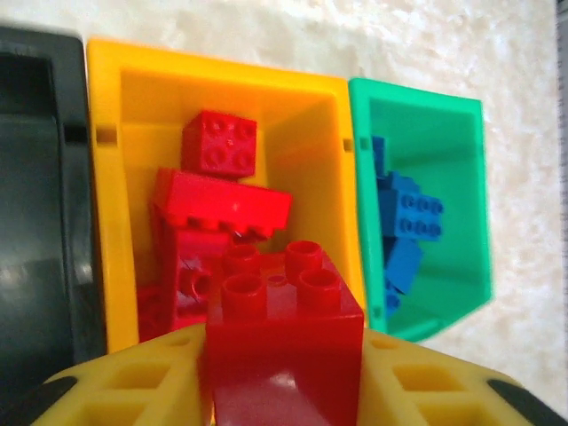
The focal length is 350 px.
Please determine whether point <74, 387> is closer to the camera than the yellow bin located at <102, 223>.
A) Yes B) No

A

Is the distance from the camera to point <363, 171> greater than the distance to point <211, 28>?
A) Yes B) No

B

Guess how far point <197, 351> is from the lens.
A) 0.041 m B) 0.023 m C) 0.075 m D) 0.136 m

C

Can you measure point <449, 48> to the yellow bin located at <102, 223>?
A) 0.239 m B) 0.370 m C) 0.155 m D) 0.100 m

B

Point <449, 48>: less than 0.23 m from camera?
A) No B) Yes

A

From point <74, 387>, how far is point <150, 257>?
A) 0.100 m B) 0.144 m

B

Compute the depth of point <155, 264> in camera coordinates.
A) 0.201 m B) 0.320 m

A

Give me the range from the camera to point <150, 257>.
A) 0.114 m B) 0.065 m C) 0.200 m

C

